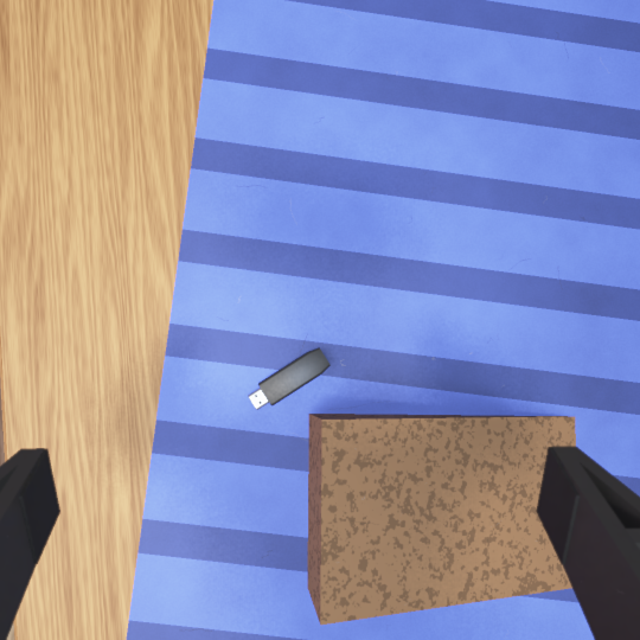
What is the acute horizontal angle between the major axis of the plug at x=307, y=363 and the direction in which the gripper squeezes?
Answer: 32 deg
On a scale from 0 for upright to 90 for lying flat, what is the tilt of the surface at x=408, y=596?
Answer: 69 deg
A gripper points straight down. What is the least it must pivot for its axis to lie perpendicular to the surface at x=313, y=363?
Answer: 2 deg
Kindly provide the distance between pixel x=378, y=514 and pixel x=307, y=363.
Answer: 3 in
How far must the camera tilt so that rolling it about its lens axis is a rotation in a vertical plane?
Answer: 81 deg
